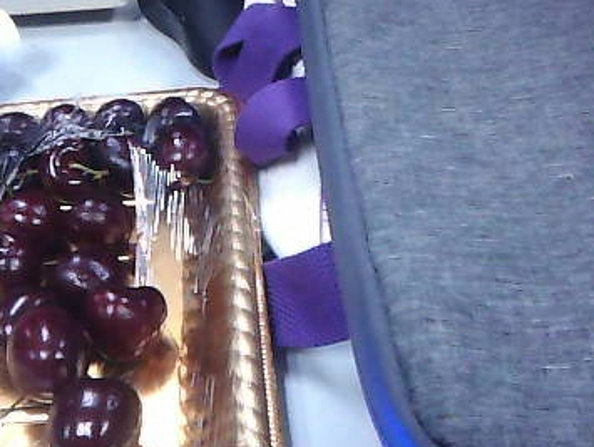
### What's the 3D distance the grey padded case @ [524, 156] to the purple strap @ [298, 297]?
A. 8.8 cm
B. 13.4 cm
A

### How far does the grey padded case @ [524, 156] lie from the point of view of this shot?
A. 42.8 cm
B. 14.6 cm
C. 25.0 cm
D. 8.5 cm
C

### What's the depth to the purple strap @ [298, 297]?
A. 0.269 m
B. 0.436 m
A

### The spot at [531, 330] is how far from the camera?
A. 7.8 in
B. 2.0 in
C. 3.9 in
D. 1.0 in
A

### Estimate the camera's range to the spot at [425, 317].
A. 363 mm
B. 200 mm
B

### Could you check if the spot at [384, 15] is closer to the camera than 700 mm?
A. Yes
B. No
A

